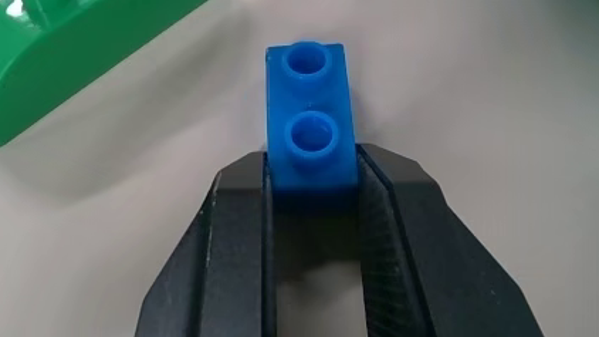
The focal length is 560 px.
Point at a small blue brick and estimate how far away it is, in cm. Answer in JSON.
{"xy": [310, 108], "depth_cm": 9.6}
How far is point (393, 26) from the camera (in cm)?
12.6
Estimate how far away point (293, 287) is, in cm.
9.6
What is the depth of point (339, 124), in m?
0.094
